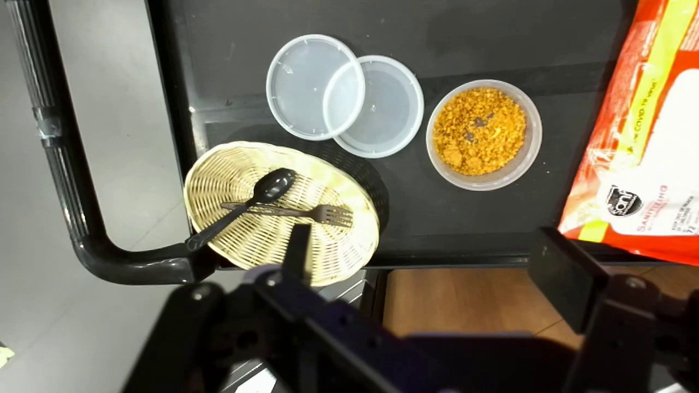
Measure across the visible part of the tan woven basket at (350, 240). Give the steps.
Physical size ≈ 24.2 cm
Opposite edges: (183, 188), (379, 236)
Apparent size = √((379 − 183)² + (236 − 188)²) = 202 px
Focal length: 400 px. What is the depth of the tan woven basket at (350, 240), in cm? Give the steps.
Distance = focal length × physical size / apparent size = 400 × 24.2 / 202 = 47.9 cm
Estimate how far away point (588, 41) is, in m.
0.420
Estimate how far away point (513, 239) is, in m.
0.496
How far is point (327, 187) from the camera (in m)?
0.503
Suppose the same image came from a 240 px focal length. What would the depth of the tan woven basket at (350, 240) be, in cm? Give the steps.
Distance = focal length × physical size / apparent size = 240 × 24.2 / 202 = 28.8 cm
